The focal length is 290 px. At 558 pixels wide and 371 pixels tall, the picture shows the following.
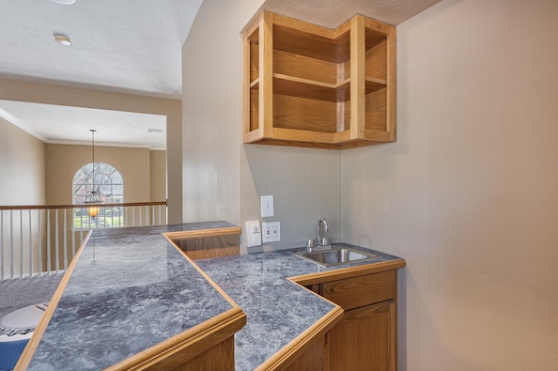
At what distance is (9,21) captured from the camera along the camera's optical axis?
2499 millimetres

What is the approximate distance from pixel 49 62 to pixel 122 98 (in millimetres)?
1106

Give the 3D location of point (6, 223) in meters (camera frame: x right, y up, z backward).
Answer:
(-3.92, -0.54, -4.28)

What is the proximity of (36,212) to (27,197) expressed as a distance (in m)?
0.33

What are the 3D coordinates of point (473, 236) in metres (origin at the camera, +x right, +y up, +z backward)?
(0.83, -0.22, -1.24)

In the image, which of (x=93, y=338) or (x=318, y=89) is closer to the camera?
(x=93, y=338)

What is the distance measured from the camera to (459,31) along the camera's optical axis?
129cm

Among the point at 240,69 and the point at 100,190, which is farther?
the point at 100,190

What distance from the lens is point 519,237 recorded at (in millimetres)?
1092

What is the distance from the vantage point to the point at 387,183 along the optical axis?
164cm

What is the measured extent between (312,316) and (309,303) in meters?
0.09

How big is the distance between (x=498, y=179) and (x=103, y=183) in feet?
29.6

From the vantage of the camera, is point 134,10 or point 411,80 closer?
point 411,80

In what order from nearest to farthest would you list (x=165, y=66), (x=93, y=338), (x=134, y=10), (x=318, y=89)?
(x=93, y=338)
(x=318, y=89)
(x=134, y=10)
(x=165, y=66)

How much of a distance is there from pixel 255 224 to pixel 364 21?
1.20 m

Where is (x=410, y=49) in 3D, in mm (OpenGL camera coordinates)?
(687, 709, -1515)

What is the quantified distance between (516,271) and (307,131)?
112 cm

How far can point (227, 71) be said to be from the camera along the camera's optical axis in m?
1.81

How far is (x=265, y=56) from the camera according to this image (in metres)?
1.41

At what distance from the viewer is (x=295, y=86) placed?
1575mm

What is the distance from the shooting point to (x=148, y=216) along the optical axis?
5.83 metres

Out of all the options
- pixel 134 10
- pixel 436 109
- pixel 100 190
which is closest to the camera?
pixel 436 109

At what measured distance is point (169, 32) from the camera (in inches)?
109
